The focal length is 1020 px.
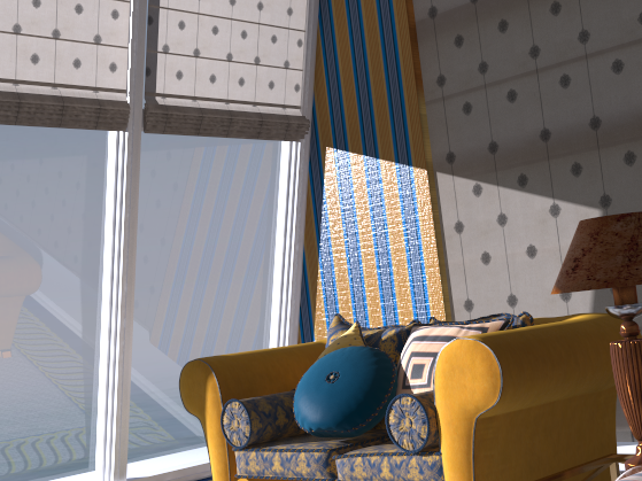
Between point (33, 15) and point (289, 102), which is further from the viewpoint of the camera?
point (289, 102)

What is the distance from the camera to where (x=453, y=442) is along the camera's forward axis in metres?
3.57

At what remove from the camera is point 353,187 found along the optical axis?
22.1ft

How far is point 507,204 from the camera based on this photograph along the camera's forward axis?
5.95m

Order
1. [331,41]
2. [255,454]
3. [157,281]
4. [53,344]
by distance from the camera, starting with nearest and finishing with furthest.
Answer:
[255,454] → [331,41] → [53,344] → [157,281]

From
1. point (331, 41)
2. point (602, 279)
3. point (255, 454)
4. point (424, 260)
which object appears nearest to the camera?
point (602, 279)

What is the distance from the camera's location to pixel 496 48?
5.98m

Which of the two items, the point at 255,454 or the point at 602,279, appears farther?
the point at 255,454

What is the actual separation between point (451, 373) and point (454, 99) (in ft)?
9.73

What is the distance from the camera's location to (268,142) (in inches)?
1285

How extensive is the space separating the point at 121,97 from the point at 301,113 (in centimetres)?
147

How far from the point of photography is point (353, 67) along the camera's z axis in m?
6.71

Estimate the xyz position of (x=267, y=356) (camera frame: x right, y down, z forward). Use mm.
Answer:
(-256, 550, 4810)

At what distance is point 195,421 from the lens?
3085 centimetres

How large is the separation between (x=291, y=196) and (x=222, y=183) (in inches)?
981

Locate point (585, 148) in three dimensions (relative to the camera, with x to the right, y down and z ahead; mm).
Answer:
(1435, -498, 5603)

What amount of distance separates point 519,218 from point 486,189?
0.94ft

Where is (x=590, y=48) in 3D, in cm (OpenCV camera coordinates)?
(145, -103, 557)

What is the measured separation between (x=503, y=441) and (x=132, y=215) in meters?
3.07

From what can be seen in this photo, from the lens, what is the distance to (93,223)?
29.5 m

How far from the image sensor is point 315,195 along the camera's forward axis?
6977mm

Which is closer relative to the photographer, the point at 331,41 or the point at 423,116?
the point at 423,116

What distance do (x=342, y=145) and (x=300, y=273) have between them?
948 millimetres
